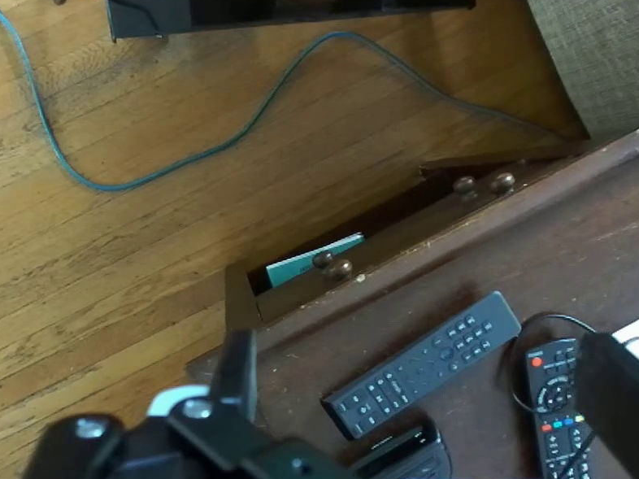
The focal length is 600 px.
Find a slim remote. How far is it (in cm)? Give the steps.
Position in the image: (426, 363)
Edges: (335, 422), (511, 311)
Size in the image = √((511 − 335)² + (422 − 311)²) = 208 px
Physical size ≈ 17.9 cm
Distance = focal length × physical size / size in the image = 600 × 17.9 / 208 = 51.6 cm
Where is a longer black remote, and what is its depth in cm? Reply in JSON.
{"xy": [560, 403], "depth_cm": 53.2}
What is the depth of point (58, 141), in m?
1.102
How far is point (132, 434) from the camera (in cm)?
11.4
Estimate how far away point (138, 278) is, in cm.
116.2
